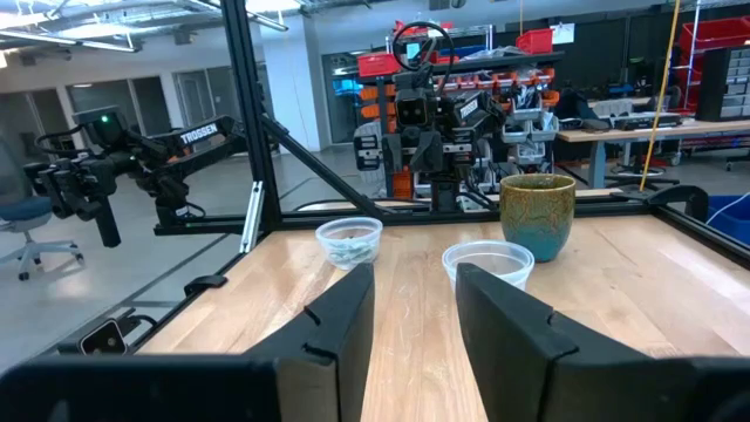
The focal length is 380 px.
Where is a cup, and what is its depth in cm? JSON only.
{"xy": [537, 195], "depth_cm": 48.7}
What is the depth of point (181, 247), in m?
3.394
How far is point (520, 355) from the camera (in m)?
0.068
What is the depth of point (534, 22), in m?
4.220
